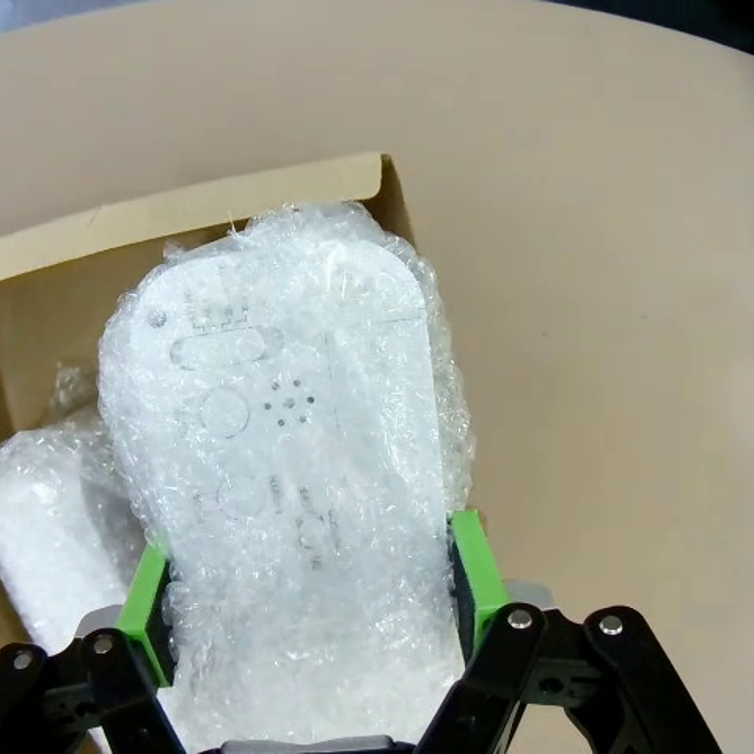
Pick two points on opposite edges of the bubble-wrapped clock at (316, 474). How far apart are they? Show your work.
Real span ≈ 7.4 cm
Edges: (128, 483), (453, 468)
Span in the image = √((453 − 128)² + (483 − 468)²) = 325 px
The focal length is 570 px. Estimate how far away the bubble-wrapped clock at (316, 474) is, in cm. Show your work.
Depth = focal length × real span / span in the image = 570 × 7.4 / 325 = 13.0 cm
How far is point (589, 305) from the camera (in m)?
0.246
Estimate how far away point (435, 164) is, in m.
0.237
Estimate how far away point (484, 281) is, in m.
0.245
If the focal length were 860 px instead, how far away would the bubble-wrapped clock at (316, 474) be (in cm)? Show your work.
Depth = focal length × real span / span in the image = 860 × 7.4 / 325 = 19.6 cm
